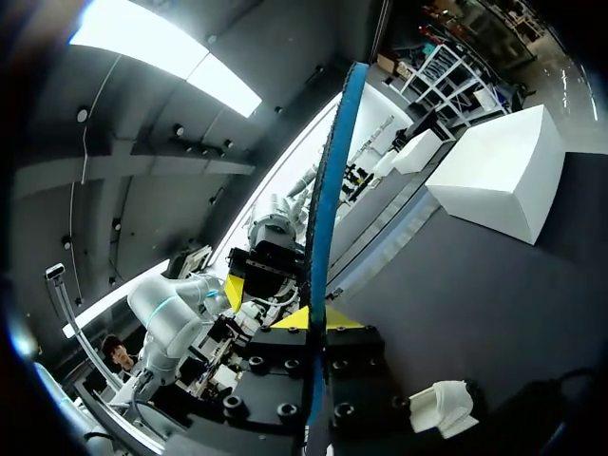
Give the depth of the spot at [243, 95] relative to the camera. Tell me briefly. The camera is 5.3 feet from the spot at [243, 95].
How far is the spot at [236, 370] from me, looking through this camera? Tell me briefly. Estimated at 11.9 feet.
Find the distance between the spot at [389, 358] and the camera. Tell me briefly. Roughly 1.2 feet from the viewpoint.
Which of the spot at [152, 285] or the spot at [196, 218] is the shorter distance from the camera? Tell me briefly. The spot at [152, 285] is nearer the lens.
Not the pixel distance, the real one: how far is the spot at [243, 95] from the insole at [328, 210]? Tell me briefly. Best guess: 7.4 feet.
